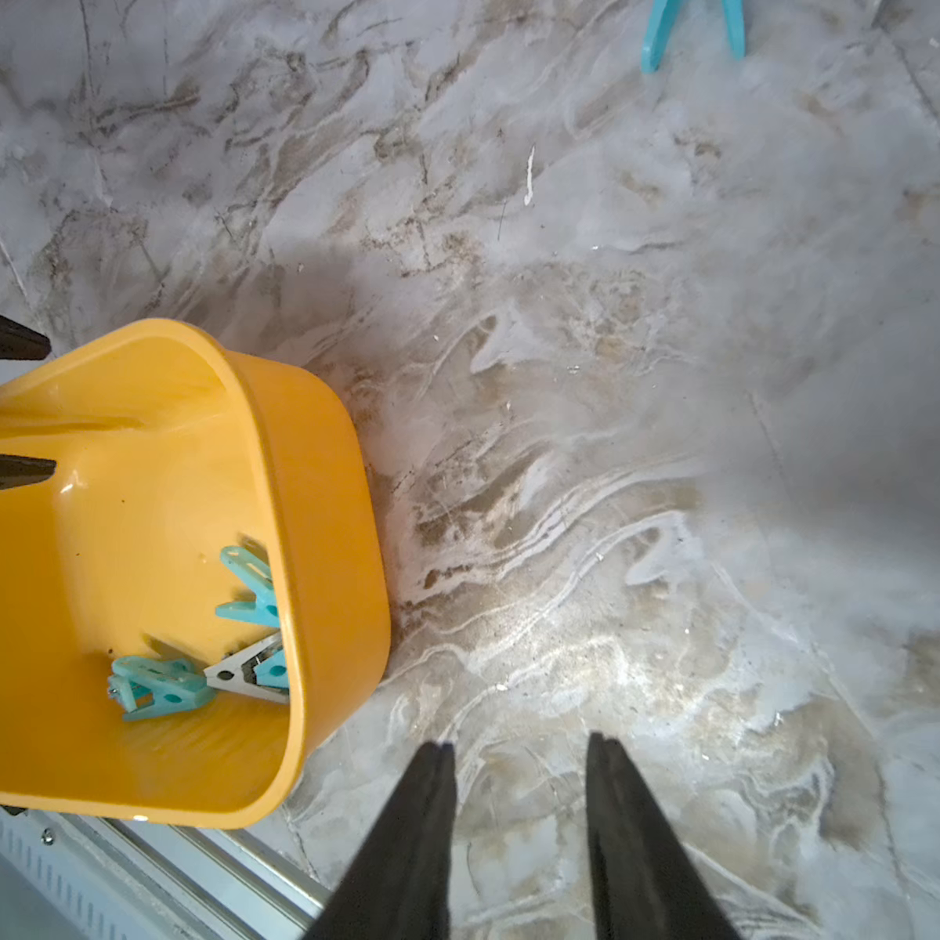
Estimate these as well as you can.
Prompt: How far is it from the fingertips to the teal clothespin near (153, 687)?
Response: about 25.5 cm

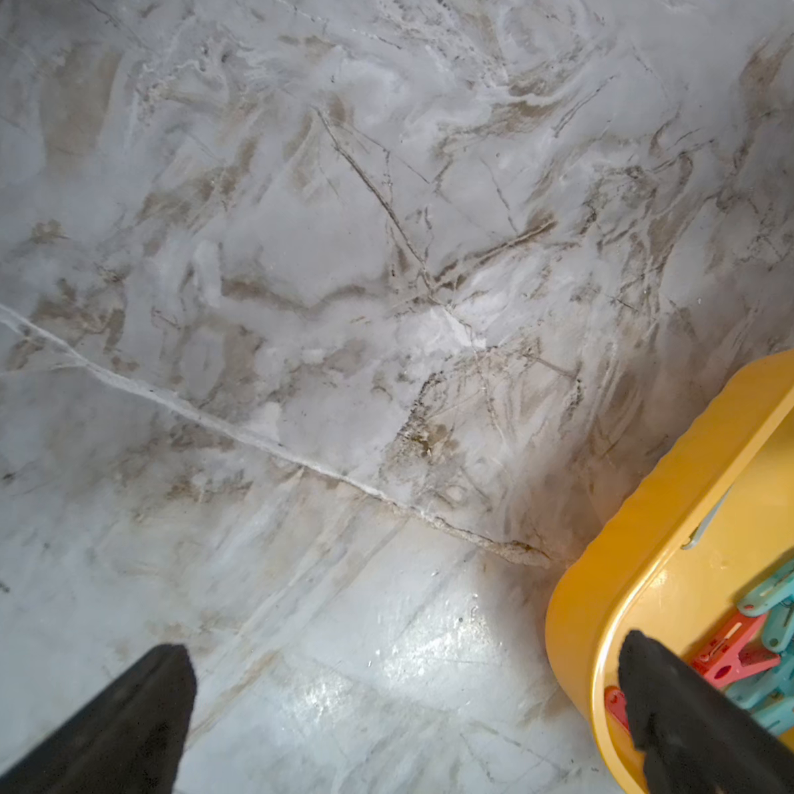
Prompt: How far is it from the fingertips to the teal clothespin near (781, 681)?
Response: about 27.5 cm

